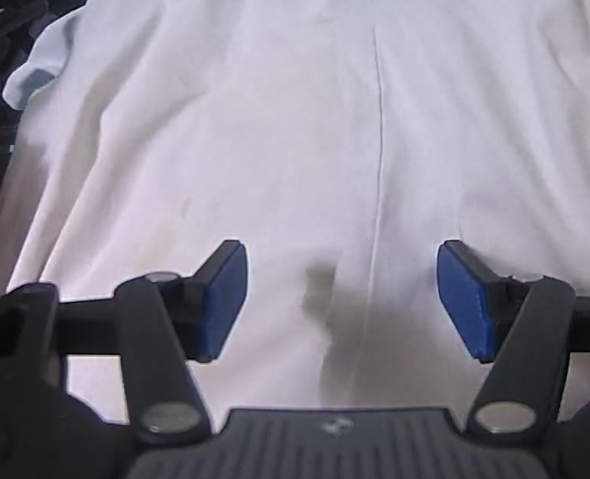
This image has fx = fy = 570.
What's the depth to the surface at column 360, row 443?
2.3in
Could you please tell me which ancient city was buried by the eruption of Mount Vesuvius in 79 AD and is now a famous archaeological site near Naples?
That city was Pompeii.
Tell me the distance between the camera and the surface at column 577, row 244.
5.7in
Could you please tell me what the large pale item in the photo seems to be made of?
It seems to be made of soft fabric.
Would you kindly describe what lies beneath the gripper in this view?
A creased, whitish piece of cloth is spread out and fills most of the view.
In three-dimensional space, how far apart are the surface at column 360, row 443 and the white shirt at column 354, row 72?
7.7in
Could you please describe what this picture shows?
The picture shows a dark gripper with two blue-padded fingers held open over a wrinkled, whitish cloth item that looks like a garment, with a long seam or crease running down it.
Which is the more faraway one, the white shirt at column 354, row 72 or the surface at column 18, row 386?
the white shirt at column 354, row 72
